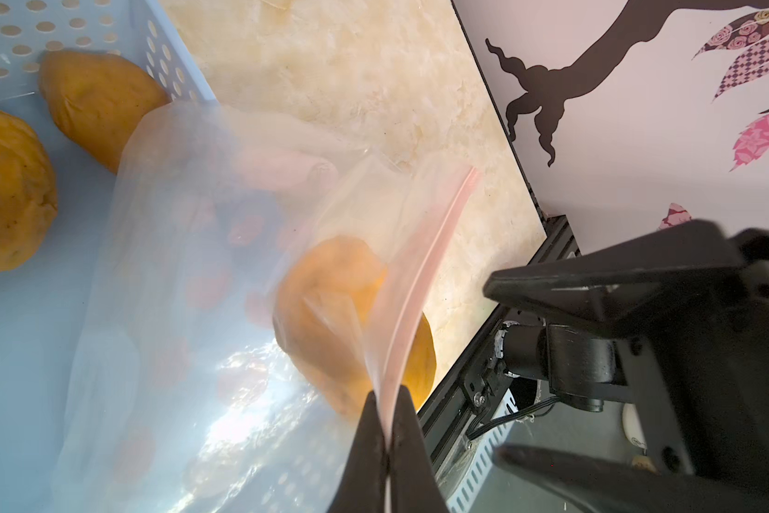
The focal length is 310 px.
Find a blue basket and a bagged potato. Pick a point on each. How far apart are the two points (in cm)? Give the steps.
Blue basket: pixel (23, 20), depth ≈ 17.0 cm
Bagged potato: pixel (100, 94), depth ≈ 18.6 cm
Gap across the image ≈ 4.2 cm
Depth gap = 18.6 - 17.0 = 1.6 cm
Total distance = √(gap across the image² + depth gap²) = √(4.2² + 1.6²) = 4.5 cm
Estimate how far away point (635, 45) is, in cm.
44.3
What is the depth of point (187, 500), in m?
0.21
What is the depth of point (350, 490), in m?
0.06
